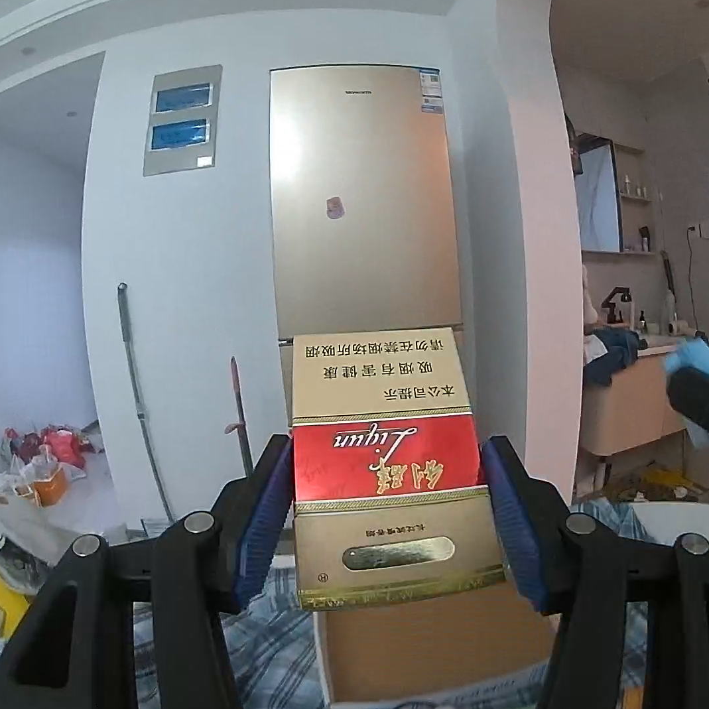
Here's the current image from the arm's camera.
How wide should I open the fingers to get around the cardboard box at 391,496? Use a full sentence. The breadth of the cardboard box at 391,496 is about 5.3 cm.
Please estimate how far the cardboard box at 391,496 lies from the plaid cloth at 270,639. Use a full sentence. The direct distance between the cardboard box at 391,496 and the plaid cloth at 270,639 works out to 36.4 cm.
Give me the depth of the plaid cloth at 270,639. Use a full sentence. From the viewpoint of this photo, the plaid cloth at 270,639 is 32.0 cm away.
